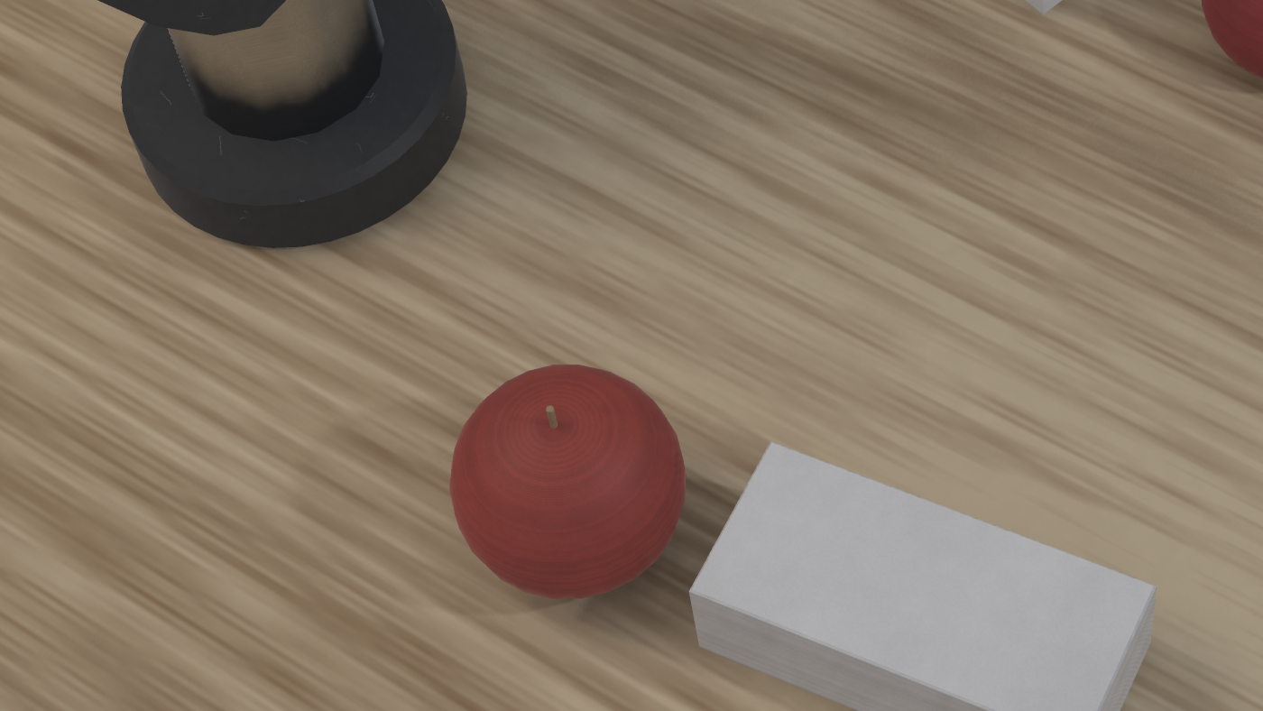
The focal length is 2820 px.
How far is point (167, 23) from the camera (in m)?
0.971
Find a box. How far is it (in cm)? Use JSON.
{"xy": [911, 601], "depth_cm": 90.8}
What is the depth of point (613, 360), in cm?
101.9
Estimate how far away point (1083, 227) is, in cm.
102.9
